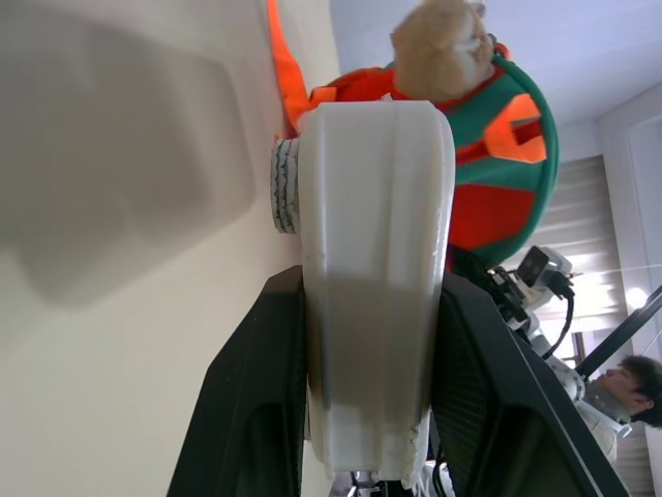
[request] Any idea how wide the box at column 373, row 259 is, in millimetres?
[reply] Approx. 24 millimetres.
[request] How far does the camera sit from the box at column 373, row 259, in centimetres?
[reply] Approx. 7.4 centimetres.
